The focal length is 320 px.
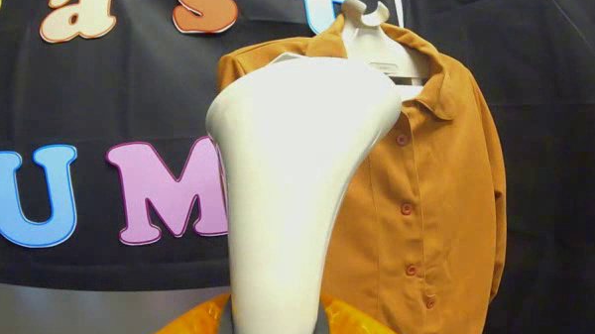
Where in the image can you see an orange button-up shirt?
(427,213)

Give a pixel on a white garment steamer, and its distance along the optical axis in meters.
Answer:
(285, 204), 0.118 meters

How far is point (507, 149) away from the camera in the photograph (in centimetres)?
80.9

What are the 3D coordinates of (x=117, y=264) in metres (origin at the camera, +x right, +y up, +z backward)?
(-0.492, -0.315, -0.764)

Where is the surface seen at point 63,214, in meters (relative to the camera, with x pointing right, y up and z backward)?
(-0.623, -0.154, -0.702)

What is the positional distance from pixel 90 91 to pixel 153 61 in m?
0.200

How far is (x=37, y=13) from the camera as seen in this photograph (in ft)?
2.033

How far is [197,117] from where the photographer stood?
85.3 centimetres

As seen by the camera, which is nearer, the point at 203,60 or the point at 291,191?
the point at 291,191

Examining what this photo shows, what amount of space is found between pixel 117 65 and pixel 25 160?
0.400 meters

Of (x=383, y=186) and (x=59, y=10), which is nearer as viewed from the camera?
(x=383, y=186)

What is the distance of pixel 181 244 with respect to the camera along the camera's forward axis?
33.03 inches

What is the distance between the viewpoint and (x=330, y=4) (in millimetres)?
1030

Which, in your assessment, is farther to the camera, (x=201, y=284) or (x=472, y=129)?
(x=201, y=284)

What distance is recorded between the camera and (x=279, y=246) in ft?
0.376

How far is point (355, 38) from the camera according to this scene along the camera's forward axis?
0.412 metres

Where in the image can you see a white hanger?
(366, 18)

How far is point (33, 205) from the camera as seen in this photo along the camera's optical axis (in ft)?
2.169

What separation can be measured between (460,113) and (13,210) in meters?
1.071

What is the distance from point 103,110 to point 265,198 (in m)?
0.824
